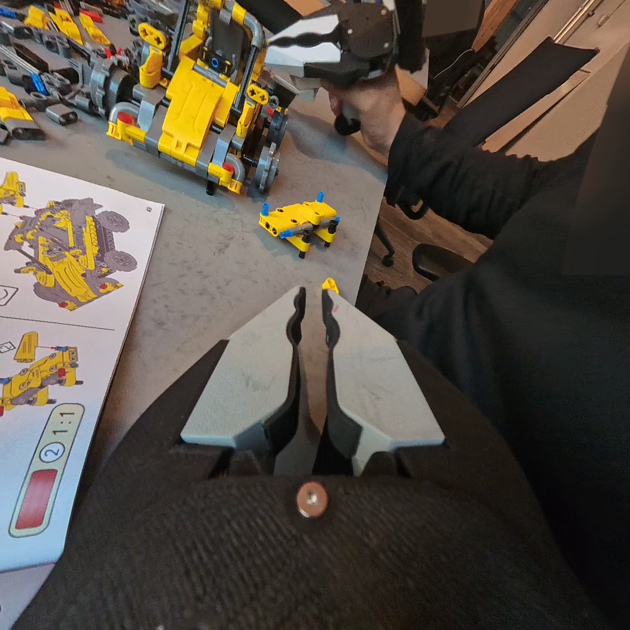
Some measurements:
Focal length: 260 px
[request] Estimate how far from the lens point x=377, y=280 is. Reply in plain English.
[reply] Point x=377, y=280 is at a depth of 144.1 centimeters.
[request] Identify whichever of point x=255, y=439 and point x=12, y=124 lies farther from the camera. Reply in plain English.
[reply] Checking point x=255, y=439 against point x=12, y=124, the farther from the camera turns out to be point x=12, y=124.
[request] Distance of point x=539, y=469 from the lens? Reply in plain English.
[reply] Point x=539, y=469 is at a depth of 15.3 centimeters.
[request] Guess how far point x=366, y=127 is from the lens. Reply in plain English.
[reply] The range from the camera to point x=366, y=127 is 35.9 centimeters.
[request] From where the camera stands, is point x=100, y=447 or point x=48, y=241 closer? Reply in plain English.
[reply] Comparing point x=100, y=447 and point x=48, y=241, the smaller distance from the camera belongs to point x=100, y=447.
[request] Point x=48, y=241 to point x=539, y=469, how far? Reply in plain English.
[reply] In the real scene, point x=48, y=241 and point x=539, y=469 are separated by 29.6 centimeters, point to point.
